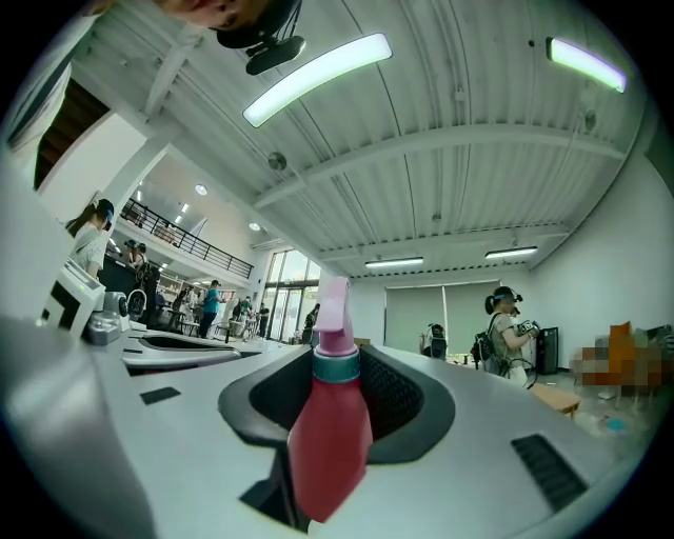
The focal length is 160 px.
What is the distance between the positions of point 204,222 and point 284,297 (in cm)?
502.8

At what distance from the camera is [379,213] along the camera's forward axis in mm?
2369

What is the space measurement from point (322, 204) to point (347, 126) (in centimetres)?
119.4

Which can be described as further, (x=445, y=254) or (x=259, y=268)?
(x=259, y=268)

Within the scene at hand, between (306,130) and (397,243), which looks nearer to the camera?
(306,130)

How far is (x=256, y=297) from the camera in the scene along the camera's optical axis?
6082 mm

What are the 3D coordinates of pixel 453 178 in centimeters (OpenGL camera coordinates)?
(142.4, 111.0, -154.5)

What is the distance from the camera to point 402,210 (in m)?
2.22

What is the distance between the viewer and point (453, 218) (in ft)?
7.12

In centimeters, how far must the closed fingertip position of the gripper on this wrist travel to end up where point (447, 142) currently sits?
178.3

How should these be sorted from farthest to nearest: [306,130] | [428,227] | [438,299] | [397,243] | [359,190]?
[438,299]
[397,243]
[428,227]
[359,190]
[306,130]

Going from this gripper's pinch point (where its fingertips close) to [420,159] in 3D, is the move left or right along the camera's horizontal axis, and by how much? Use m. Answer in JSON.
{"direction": "right", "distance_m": 0.926}

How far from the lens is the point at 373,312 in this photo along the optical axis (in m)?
4.65

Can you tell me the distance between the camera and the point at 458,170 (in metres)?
1.42

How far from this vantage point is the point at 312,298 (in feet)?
17.57

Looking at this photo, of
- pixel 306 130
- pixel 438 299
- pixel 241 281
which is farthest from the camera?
pixel 241 281

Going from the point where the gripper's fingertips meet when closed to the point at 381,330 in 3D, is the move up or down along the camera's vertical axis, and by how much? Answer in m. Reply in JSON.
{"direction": "down", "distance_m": 1.761}

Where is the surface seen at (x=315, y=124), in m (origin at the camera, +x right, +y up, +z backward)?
(-0.220, 1.414, -1.236)

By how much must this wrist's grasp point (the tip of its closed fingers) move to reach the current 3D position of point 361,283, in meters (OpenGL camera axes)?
(0.781, -0.448, -4.963)

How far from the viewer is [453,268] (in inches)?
152.39

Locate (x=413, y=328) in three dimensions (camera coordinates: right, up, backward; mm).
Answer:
(2175, -1751, -4154)

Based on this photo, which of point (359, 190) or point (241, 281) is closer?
point (359, 190)

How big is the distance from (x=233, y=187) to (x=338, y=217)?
5.435 feet

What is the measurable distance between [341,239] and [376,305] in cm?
253.7

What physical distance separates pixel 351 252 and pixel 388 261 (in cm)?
79.7

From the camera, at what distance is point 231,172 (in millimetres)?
1770

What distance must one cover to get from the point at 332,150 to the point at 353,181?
493 millimetres
